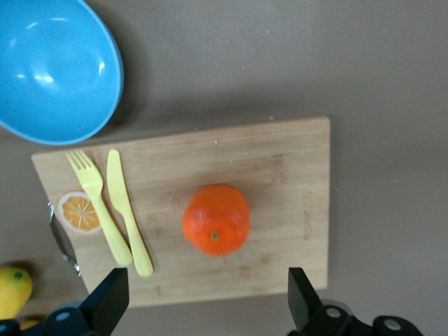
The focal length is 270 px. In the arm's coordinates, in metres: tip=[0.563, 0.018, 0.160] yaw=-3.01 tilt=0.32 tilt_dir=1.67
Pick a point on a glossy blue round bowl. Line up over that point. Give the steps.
Glossy blue round bowl: pixel (53, 67)
Going straight down, the gripper lands at: (217, 170)
Error right in the picture ≈ -0.160 m
Error up in the picture ≈ 0.115 m
Picture right, in the arm's axes = (cos(yaw), sin(yaw)) = (cos(-3.01), sin(-3.01)) = (-0.991, -0.131)
Picture up, in the arm's axes = (-sin(yaw), cos(yaw)) = (0.131, -0.991)
Move = error right * picture right + error up * picture up = -0.160 * (-0.991, -0.131) + 0.115 * (0.131, -0.991) = (0.174, -0.093) m
Goal = tip + move = (0.563, 0.018) + (0.174, -0.093) = (0.737, -0.075) m
Distance to move = sqrt(0.174^2 + (-0.093)^2) = 0.197 m
Lined up before the move (within 0.02 m)? 0.197 >= 0.02, so no
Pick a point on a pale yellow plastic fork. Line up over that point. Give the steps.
Pale yellow plastic fork: pixel (97, 206)
Going straight down, the gripper lands at: (217, 170)
Error right in the picture ≈ -0.142 m
Error up in the picture ≈ -0.039 m
Picture right, in the arm's axes = (cos(yaw), sin(yaw)) = (cos(-3.01), sin(-3.01)) = (-0.991, -0.131)
Picture up, in the arm's axes = (-sin(yaw), cos(yaw)) = (0.131, -0.991)
Move = error right * picture right + error up * picture up = -0.142 * (-0.991, -0.131) + (-0.039) * (0.131, -0.991) = (0.136, 0.057) m
Goal = tip + move = (0.563, 0.018) + (0.136, 0.057) = (0.699, 0.075) m
Distance to move = sqrt(0.136^2 + 0.057^2) = 0.147 m
Lined up before the move (within 0.02 m)? 0.147 >= 0.02, so no
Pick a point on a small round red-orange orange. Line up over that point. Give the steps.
Small round red-orange orange: pixel (216, 219)
Going straight down, the gripper lands at: (217, 170)
Error right in the picture ≈ -0.002 m
Error up in the picture ≈ -0.027 m
Picture right, in the arm's axes = (cos(yaw), sin(yaw)) = (cos(-3.01), sin(-3.01)) = (-0.991, -0.131)
Picture up, in the arm's axes = (-sin(yaw), cos(yaw)) = (0.131, -0.991)
Move = error right * picture right + error up * picture up = -0.002 * (-0.991, -0.131) + (-0.027) * (0.131, -0.991) = (-0.002, 0.027) m
Goal = tip + move = (0.563, 0.018) + (-0.002, 0.027) = (0.561, 0.045) m
Distance to move = sqrt((-0.002)^2 + 0.027^2) = 0.027 m
Lined up before the move (within 0.02 m)? 0.027 >= 0.02, so no
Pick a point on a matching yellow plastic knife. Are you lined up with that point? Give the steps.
Matching yellow plastic knife: pixel (128, 212)
Going straight down, the gripper lands at: (217, 170)
Error right in the picture ≈ -0.108 m
Error up in the picture ≈ -0.048 m
Picture right, in the arm's axes = (cos(yaw), sin(yaw)) = (cos(-3.01), sin(-3.01)) = (-0.991, -0.131)
Picture up, in the arm's axes = (-sin(yaw), cos(yaw)) = (0.131, -0.991)
Move = error right * picture right + error up * picture up = -0.108 * (-0.991, -0.131) + (-0.048) * (0.131, -0.991) = (0.101, 0.062) m
Goal = tip + move = (0.563, 0.018) + (0.101, 0.062) = (0.664, 0.080) m
Distance to move = sqrt(0.101^2 + 0.062^2) = 0.119 m
Lined up (within 0.02 m)? 0.119 >= 0.02, so no
